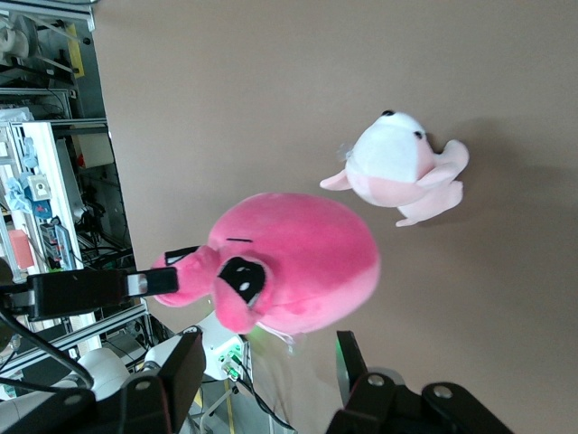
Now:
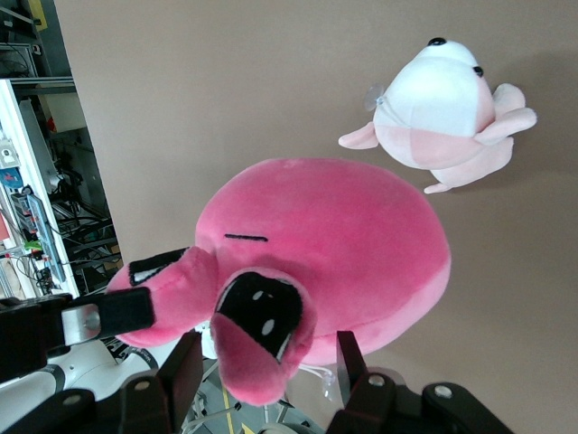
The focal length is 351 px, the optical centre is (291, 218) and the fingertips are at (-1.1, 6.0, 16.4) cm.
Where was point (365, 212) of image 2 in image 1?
[315, 227]
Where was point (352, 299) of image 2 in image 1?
[301, 281]
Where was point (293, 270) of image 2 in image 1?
[265, 259]
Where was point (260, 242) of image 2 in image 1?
[247, 243]
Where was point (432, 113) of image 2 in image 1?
[382, 165]
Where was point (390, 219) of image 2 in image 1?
[332, 233]
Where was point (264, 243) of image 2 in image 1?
[249, 243]
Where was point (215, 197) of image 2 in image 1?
[223, 216]
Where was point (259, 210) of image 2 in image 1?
[249, 223]
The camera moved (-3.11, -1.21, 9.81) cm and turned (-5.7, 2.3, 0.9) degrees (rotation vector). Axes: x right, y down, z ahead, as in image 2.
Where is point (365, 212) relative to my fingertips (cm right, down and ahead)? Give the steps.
Same point in image 1: (315, 227)
Lens distortion: small
With the camera's turn undone = (315, 227) rotated by (5.7, -2.3, -0.9) degrees = (301, 192)
Disparity in x = 301 - 365 = -64 px
Pixels from centre = 301 - 291 = 10 px
Depth = (focal length × move right - pixels from centre × move ahead) / disparity = (351 × (-3.11) - 10 × 9.81) / (-64) = (-1091.61 - 98.1) / (-64) = -1189.71 / (-64) = 18.6 cm
Right of the camera = (x - centre x) × depth / focal length = (365 - 291) × 18.6 / 351 = 3.9 cm
Down from the camera = (y - centre y) × depth / focal length = (212 - 218) × 18.6 / 351 = -0.3 cm
Offset = (right, down, depth) - fingertips = (3.9, -0.3, 18.6) - (-1.1, 6.0, 16.4) = (5.0, -6.3, 2.2) cm
Between the fingers? no
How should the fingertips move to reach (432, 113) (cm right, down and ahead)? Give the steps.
Same point in image 1: (382, 165)
Lens distortion: small
With the camera's turn undone = (382, 165) rotated by (5.7, -2.3, -0.9) degrees = (368, 128)
Disparity in x = 368 - 432 = -64 px
Pixels from centre = 368 - 291 = 77 px
Depth = (focal length × move right - pixels from centre × move ahead) / disparity = (351 × (-3.11) - 77 × 9.81) / (-64) = (-1091.61 - 755.37) / (-64) = -1846.98 / (-64) = 28.9 cm
Right of the camera ≈ 11.7 cm
Down from the camera ≈ -8.7 cm
Offset = (right, down, depth) - fingertips = (11.7, -8.7, 28.9) - (-1.1, 6.0, 16.4) = (12.8, -14.7, 12.5) cm
Between the fingers? no
